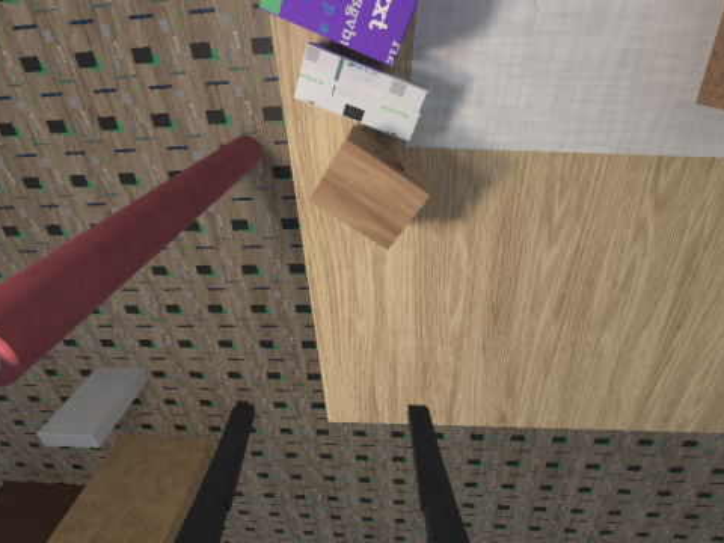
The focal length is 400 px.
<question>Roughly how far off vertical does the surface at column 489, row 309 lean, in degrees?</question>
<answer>90°.</answer>
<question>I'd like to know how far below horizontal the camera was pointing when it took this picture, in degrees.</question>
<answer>60°.</answer>
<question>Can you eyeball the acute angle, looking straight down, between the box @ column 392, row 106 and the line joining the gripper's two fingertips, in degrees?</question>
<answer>19°.</answer>
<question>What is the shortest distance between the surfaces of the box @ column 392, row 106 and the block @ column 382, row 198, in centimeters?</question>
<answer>0.7 cm.</answer>
